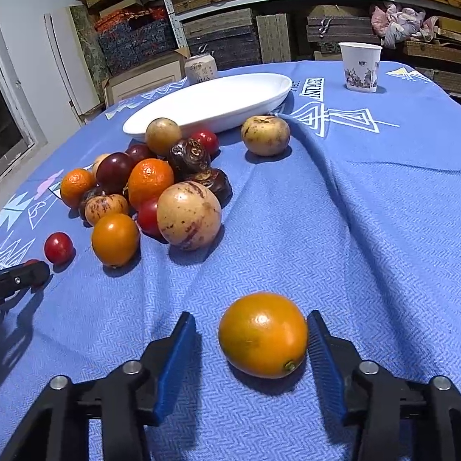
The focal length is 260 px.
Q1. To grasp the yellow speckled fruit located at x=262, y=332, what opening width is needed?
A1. Approx. 3.6 cm

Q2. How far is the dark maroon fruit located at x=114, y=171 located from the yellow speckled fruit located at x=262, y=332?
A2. Approx. 18.7 cm

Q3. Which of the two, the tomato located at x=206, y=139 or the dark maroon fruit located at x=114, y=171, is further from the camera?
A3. The tomato

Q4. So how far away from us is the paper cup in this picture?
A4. Approx. 28.9 cm

